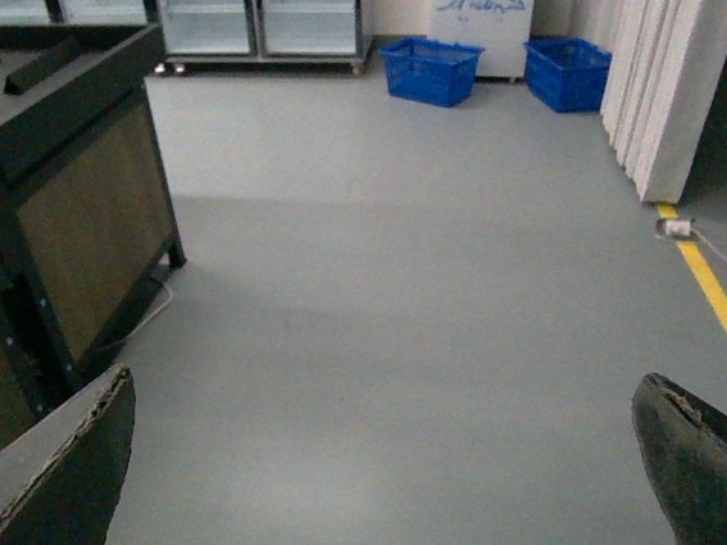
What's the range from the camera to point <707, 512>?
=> It's 8.6 centimetres away.
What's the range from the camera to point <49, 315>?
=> It's 108.0 centimetres away.
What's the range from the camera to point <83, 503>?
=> It's 8.1 centimetres away.
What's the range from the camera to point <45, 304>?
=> It's 106.3 centimetres away.
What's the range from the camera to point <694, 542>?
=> It's 8.9 centimetres away.
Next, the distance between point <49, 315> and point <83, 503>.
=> Approximately 113.3 centimetres.
